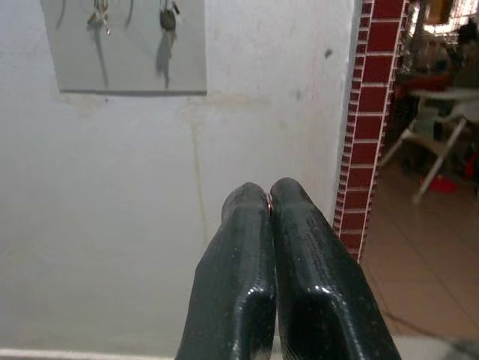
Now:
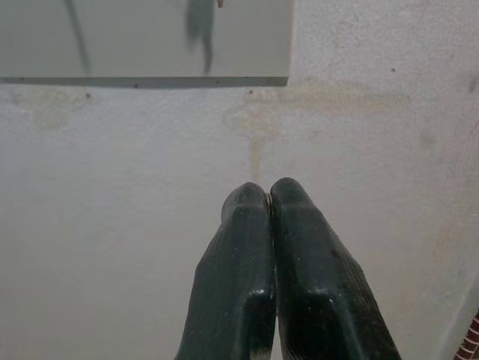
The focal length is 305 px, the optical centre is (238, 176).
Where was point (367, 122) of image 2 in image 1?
[250, 114]
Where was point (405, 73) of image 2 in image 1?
[264, 89]
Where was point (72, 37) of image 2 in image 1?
[100, 71]
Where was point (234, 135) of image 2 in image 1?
[182, 121]
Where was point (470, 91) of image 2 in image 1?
[298, 99]
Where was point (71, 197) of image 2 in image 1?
[92, 158]
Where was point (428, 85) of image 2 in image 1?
[277, 95]
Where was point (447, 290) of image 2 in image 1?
hidden
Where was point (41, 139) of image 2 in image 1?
[79, 123]
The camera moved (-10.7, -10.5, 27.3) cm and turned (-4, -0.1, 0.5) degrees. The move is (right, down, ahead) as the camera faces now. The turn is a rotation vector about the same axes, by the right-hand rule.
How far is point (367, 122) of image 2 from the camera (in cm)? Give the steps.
Same point in image 1: (250, 114)
Lens distortion: small
Without the rotation = (250, 114) rotated by (4, 0.1, -0.5) degrees = (250, 91)
Disparity in x = 250 - 367 = -117 px
Pixels from centre = 250 - 238 = 12 px
Depth = (focal length * move right - pixels from centre * move ahead) / disparity = (305 * (-10.7) - 12 * 27.3) / (-117) = (-3263.5 - 327.6) / (-117) = -3591.1 / (-117) = 30.7 cm
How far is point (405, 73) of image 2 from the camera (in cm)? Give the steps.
Same point in image 1: (264, 89)
Lens distortion: small
Without the rotation = (264, 89) rotated by (4, 0.1, -0.5) degrees = (264, 65)
Disparity in x = 264 - 405 = -141 px
Pixels from centre = 264 - 238 = 26 px
Depth = (focal length * move right - pixels from centre * move ahead) / disparity = (305 * (-10.7) - 26 * 27.3) / (-141) = (-3263.5 - 709.8) / (-141) = -3973.3 / (-141) = 28.2 cm
